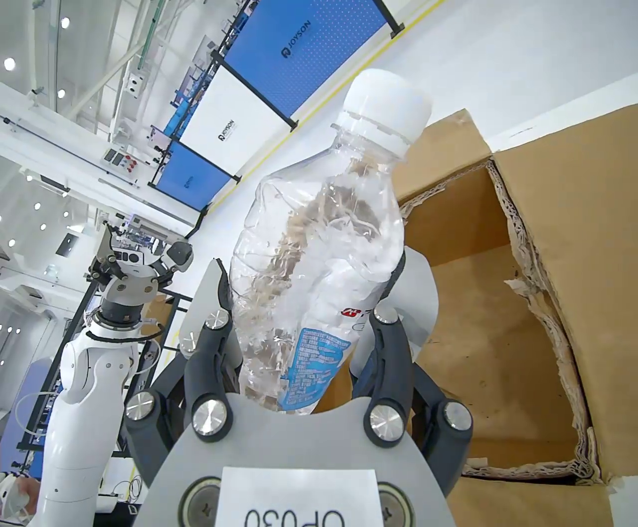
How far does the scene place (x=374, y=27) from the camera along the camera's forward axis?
2.074m

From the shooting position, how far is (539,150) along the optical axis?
174 millimetres

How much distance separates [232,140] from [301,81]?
51.68 inches

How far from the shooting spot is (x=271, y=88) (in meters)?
2.701

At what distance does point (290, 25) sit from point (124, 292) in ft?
9.568

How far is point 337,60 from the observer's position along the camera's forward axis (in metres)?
2.371

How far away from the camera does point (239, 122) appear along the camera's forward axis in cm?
312.3

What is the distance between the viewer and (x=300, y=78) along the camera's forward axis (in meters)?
2.566

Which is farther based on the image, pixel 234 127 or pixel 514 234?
pixel 234 127

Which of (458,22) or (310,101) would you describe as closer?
(458,22)

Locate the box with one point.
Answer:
(498, 325)

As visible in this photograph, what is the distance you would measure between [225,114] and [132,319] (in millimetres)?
3381

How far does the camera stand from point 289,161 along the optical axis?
265.8 centimetres

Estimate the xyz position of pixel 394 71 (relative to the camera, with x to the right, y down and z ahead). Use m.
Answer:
(0.767, -1.547, 1.843)

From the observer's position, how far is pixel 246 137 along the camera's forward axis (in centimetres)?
331.9

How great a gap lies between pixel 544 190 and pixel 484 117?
1.316m

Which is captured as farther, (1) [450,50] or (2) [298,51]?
(2) [298,51]

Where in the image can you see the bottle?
(319, 249)

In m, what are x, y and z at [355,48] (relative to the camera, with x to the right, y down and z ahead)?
(0.544, -2.121, 2.257)
